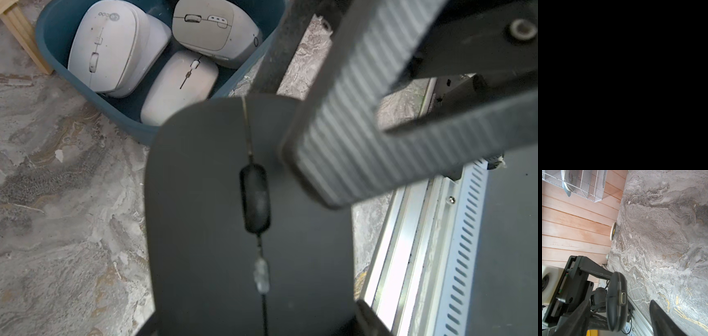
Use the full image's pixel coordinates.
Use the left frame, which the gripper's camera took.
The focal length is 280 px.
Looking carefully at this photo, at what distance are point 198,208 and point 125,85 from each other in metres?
0.254

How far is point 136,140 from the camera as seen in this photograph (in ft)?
0.917

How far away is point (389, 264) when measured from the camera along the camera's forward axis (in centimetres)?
32.5

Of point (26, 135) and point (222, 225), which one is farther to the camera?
point (26, 135)

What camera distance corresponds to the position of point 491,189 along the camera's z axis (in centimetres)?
40.0

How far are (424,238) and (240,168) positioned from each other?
0.352 metres

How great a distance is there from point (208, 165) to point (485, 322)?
1.352ft

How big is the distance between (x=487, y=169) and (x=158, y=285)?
1.600ft

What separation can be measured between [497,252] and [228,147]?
1.451ft

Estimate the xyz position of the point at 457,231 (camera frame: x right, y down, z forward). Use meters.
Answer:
(0.239, 0.074, 0.363)

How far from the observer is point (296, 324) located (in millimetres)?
72

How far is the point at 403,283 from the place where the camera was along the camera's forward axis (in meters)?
0.323

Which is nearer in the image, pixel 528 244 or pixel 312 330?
pixel 312 330

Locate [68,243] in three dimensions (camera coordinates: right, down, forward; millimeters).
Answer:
(-175, 61, 240)

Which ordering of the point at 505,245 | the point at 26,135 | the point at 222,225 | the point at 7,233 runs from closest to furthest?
the point at 222,225, the point at 7,233, the point at 26,135, the point at 505,245

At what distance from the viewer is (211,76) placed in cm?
30.0

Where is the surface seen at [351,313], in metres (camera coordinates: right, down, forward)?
(0.022, 0.036, 0.076)

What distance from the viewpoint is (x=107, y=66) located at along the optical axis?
0.796 feet

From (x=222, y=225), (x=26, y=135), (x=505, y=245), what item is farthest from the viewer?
(x=505, y=245)

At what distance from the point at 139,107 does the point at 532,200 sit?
1.791 feet

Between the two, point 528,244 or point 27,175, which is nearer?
point 27,175

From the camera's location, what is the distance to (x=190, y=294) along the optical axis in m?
0.067

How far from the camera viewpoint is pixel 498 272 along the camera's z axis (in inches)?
14.22
